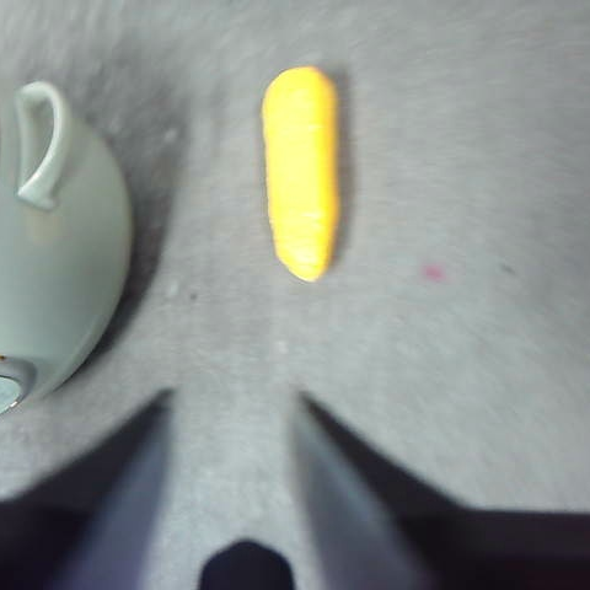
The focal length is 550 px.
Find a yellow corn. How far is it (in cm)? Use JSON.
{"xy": [299, 103], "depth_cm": 33.8}
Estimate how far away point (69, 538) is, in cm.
6.8
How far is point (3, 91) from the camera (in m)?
0.33
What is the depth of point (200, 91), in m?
0.43
